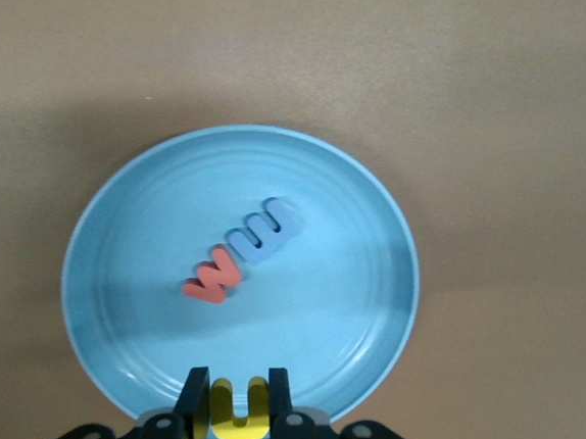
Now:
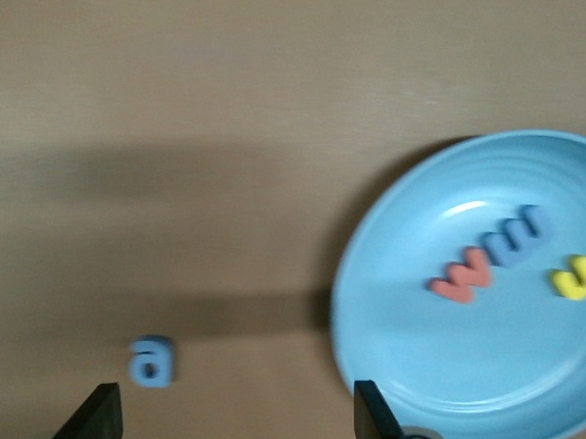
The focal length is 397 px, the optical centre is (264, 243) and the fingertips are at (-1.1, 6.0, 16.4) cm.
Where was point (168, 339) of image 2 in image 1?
out of view
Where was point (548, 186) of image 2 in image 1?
[292, 177]
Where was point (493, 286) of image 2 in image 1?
[243, 284]
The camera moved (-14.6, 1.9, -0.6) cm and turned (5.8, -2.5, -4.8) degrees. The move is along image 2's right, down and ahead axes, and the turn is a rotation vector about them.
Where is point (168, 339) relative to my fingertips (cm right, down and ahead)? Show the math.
Same point in image 1: out of view, so can't triangulate
Estimated depth ~ 25.4 cm
Right of the camera = (x - centre x) * depth / focal length = (168 - 264) * 25.4 / 397 = -6.1 cm
Down from the camera = (y - centre y) * depth / focal length = (339 - 243) * 25.4 / 397 = 6.1 cm
Offset = (right, down, depth) - fingertips = (-6.1, 6.1, 25.4) - (-1.1, 6.0, 16.4) = (-5.0, 0.1, 9.0) cm
Would the fingertips close on that exact spot? no
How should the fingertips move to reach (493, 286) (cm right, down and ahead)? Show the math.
Same point in image 1: (243, 284)
Lens distortion: small
With the camera's turn undone = (243, 284) rotated by (-5.8, 2.5, 4.8) degrees = (255, 324)
Disparity in x = 255 - 493 = -238 px
Pixels from centre = 255 - 264 = -9 px
Depth = (focal length * move right - pixels from centre * move ahead) / disparity = (397 * (-14.6) - (-9) * (-0.6)) / (-238) = (-5796.2 - 5.4) / (-238) = -5801.6 / (-238) = 24.4 cm
Right of the camera ~ 14.3 cm
Down from the camera ~ 2.7 cm
Offset = (right, down, depth) - fingertips = (14.3, 2.7, 24.4) - (-1.1, 6.0, 16.4) = (15.4, -3.3, 8.0) cm
Would the fingertips close on that exact spot? no
